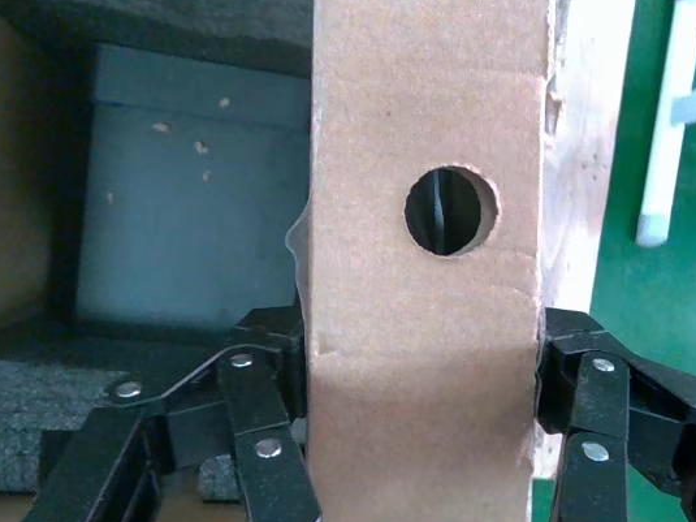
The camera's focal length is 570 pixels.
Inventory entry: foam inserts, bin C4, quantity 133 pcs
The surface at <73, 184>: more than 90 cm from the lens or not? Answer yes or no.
no

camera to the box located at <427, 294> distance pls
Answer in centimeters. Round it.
12

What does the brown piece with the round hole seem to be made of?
It seems to be made of cardboard.

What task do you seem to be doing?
Gripping or moving a cardboard piece

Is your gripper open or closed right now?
Open, with jaws wide apart

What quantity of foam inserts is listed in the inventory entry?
133 pcs

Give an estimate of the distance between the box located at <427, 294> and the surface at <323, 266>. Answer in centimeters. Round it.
2

